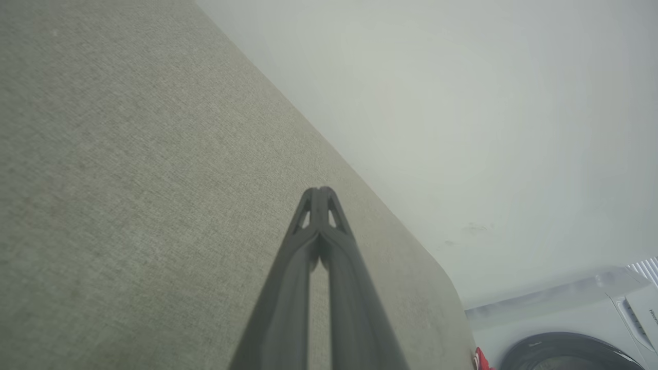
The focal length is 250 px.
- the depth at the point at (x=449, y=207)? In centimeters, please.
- 77.0 centimeters
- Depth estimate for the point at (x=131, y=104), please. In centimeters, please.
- 19.1 centimeters
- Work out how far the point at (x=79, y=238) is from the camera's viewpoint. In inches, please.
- 5.2 inches
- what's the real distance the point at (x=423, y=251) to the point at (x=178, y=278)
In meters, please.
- 0.506 meters
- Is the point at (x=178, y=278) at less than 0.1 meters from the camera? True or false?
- False
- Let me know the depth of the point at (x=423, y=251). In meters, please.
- 0.549 meters
